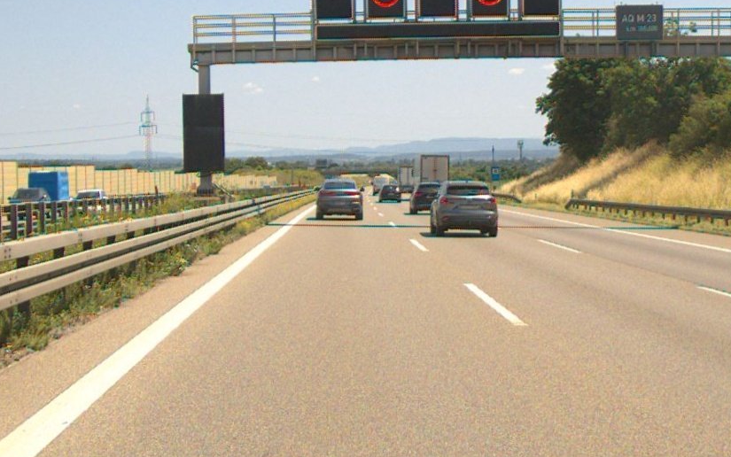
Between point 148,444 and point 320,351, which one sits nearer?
point 148,444

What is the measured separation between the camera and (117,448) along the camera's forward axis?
809cm

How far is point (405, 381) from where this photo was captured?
36.1 feet

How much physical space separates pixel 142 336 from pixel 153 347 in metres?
0.88

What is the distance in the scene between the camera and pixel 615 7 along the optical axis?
52.8m

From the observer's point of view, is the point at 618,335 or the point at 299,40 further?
the point at 299,40

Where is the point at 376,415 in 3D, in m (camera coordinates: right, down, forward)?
(0.07, 1.18, 9.49)

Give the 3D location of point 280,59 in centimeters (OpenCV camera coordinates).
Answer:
(-317, -596, 5292)

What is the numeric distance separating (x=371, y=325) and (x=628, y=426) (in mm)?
6182

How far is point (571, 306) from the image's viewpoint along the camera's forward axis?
1765 cm

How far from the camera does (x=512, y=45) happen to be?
2087 inches

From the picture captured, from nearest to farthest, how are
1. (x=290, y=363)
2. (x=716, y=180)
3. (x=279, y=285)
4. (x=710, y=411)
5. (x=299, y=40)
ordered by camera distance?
(x=710, y=411)
(x=290, y=363)
(x=279, y=285)
(x=299, y=40)
(x=716, y=180)

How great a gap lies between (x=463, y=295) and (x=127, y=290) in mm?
4494

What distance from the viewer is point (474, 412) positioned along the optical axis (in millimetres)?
9568

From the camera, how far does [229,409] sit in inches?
378

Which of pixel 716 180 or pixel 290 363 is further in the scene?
pixel 716 180

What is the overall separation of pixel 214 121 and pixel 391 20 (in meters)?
7.39

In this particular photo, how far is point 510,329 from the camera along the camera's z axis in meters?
15.1

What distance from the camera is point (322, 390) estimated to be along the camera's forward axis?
10.5 meters

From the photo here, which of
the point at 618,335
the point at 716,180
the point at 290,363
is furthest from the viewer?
the point at 716,180

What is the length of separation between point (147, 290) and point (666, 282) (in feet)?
26.4

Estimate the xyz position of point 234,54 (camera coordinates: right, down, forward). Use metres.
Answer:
(-4.86, -6.14, 52.84)

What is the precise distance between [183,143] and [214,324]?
124ft
